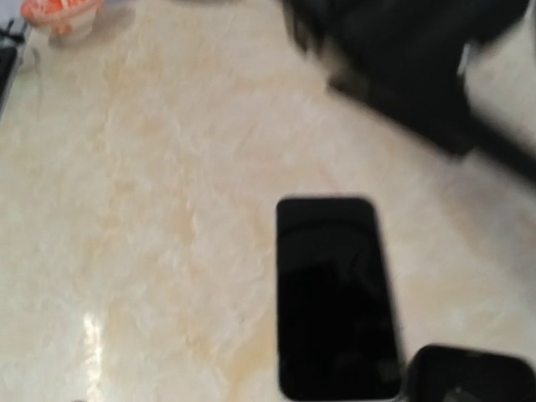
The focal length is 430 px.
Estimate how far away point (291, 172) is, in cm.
33.2
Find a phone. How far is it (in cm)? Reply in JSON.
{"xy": [337, 334], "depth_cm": 23.8}
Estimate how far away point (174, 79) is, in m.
0.431
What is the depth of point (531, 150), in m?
0.097
